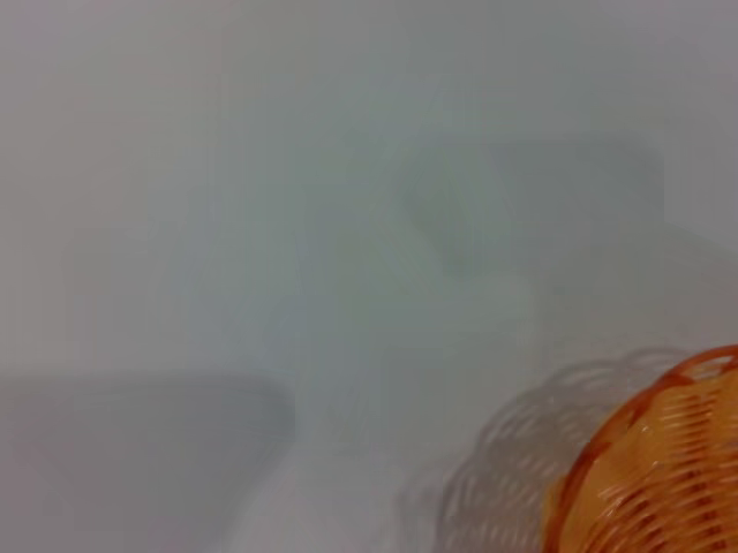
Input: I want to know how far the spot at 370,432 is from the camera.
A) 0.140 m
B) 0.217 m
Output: B)
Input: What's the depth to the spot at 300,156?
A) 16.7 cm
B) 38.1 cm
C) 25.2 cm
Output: C)
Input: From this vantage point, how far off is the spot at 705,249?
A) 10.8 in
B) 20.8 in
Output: A)
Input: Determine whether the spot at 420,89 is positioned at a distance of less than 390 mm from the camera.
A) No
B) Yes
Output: B)
